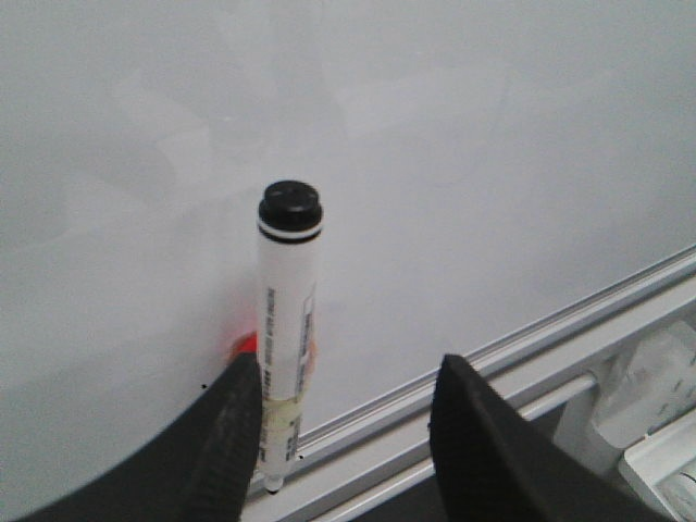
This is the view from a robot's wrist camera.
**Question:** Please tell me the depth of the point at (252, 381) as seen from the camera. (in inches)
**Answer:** 4.0

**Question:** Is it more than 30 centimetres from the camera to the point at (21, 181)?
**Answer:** No

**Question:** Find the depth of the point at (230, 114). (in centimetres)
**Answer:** 13.1

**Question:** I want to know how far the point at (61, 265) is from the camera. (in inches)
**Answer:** 5.3

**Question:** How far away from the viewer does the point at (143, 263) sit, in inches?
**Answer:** 5.7

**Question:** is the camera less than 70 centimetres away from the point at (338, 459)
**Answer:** Yes

